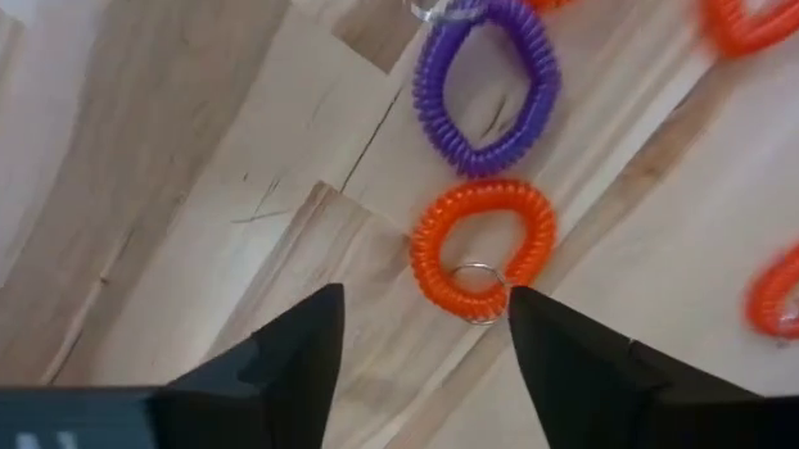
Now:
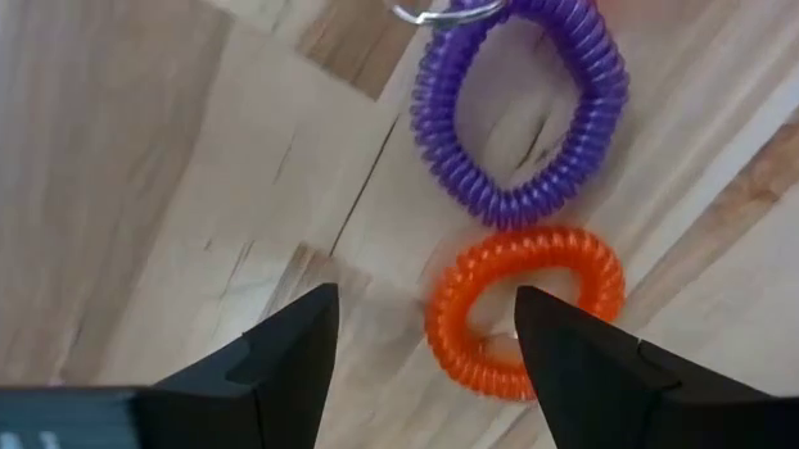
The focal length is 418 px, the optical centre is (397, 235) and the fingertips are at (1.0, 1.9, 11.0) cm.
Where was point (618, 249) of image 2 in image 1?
[553, 203]
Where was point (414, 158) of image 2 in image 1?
[411, 118]
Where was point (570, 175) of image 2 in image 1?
[522, 140]
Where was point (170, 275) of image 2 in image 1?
[210, 201]
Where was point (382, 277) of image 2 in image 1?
[379, 212]
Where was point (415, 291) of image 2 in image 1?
[403, 225]
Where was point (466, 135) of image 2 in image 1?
[451, 103]
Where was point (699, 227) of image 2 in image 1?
[611, 192]
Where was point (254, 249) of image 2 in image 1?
[281, 184]
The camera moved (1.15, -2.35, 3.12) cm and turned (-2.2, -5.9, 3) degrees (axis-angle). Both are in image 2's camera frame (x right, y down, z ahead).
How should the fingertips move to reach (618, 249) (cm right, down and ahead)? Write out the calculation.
Match in image 1: (553, 203)
Lens distortion: small
Corrected for the turn = (553, 203) rotated by (2.2, 5.9, -3) degrees = (602, 175)
Disparity in y = 175 - 249 = -74 px
Pixels from centre = 175 - 235 = -60 px
Depth = (focal length × move down - pixels from centre × move ahead) / disparity = (418 × (-2.35) - (-60) × 3.12) / (-74) = (-982.3 - (-187.2)) / (-74) = -795.1 / (-74) = 10.7 cm
Right of the camera = (x - centre x) × depth / focal length = (618 - 397) × 10.7 / 418 = 5.7 cm
Down from the camera = (y - centre y) × depth / focal length = (249 - 235) × 10.7 / 418 = 0.4 cm
Offset = (right, down, depth) - fingertips = (5.7, 0.4, 10.7) - (1.0, 1.9, 11.0) = (4.7, -1.5, -0.3) cm
Is that point where the fingertips would close? maybe
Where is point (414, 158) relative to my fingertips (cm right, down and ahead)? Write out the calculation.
Match in image 1: (411, 118)
Lens distortion: small
Corrected for the turn = (411, 118) rotated by (2.2, 5.9, -3) degrees = (448, 98)
Disparity in y = 98 - 158 = -60 px
Pixels from centre = 98 - 235 = -137 px
Depth = (focal length × move down - pixels from centre × move ahead) / disparity = (418 × (-2.35) - (-137) × 3.12) / (-60) = (-982.3 - (-427.44)) / (-60) = -554.86 / (-60) = 9.2 cm
Right of the camera = (x - centre x) × depth / focal length = (414 - 397) × 9.2 / 418 = 0.4 cm
Down from the camera = (y - centre y) × depth / focal length = (158 - 235) × 9.2 / 418 = -1.7 cm
Offset = (right, down, depth) - fingertips = (0.4, -1.7, 9.2) - (1.0, 1.9, 11.0) = (-0.6, -3.6, -1.8) cm
Is that point where the fingertips would close? no
